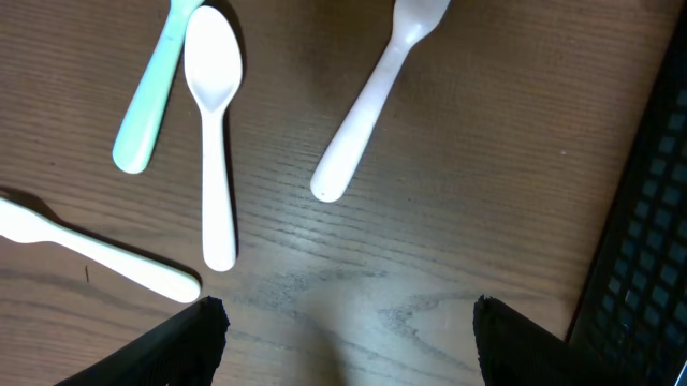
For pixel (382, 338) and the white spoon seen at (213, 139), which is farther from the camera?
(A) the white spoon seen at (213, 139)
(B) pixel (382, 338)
B
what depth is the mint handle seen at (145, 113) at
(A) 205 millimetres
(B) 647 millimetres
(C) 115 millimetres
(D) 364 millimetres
A
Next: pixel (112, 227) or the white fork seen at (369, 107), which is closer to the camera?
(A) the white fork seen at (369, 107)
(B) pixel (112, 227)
A
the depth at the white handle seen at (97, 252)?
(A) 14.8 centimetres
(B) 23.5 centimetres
B
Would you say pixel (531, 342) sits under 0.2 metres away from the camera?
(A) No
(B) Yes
B
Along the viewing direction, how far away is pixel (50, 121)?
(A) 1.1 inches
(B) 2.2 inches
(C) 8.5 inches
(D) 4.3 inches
C
